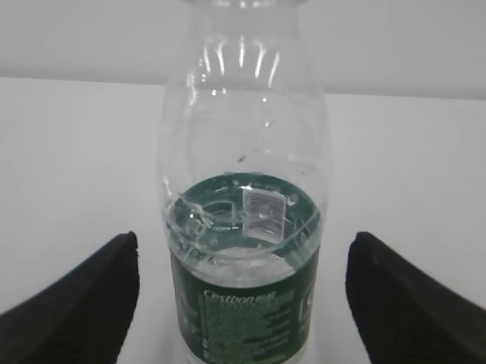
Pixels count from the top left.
<question>To get my fingers lined up with the bottle seen at 245,148, which way and how far do I move sideways in cm?</question>
<answer>0.8 cm to the right</answer>
<question>How far is the bottle seen at 245,148 from where the picture was taken in cm?</question>
<answer>32.6 cm</answer>
